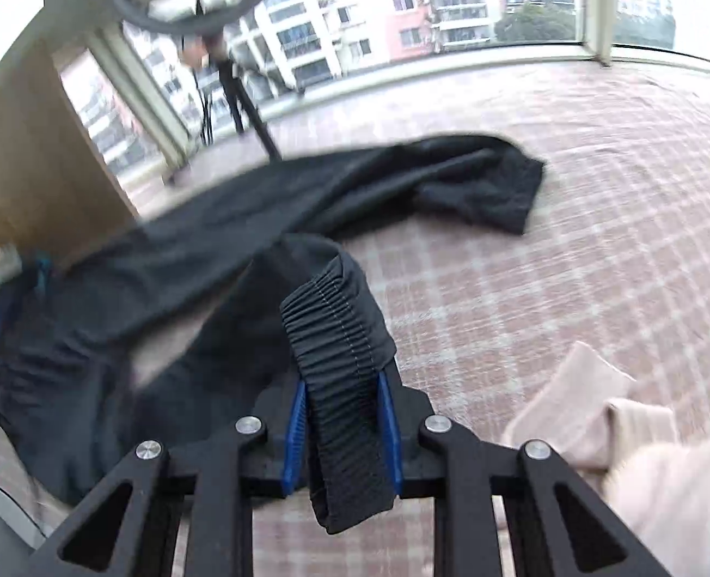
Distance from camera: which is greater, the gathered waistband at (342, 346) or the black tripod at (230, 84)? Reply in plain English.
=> As for the gathered waistband at (342, 346) and the black tripod at (230, 84), the farther away is the black tripod.
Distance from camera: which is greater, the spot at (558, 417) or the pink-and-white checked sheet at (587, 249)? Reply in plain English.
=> As for the spot at (558, 417) and the pink-and-white checked sheet at (587, 249), the farther away is the pink-and-white checked sheet at (587, 249).
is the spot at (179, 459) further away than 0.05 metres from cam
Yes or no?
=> Yes
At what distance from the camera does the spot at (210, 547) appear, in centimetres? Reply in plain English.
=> Measured from the camera, the spot at (210, 547) is 4.1 centimetres away.
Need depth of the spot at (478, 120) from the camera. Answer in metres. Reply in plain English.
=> From the viewpoint of this photo, the spot at (478, 120) is 0.413 metres away.
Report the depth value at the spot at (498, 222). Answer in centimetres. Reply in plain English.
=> The distance between the lens and the spot at (498, 222) is 32.2 centimetres.
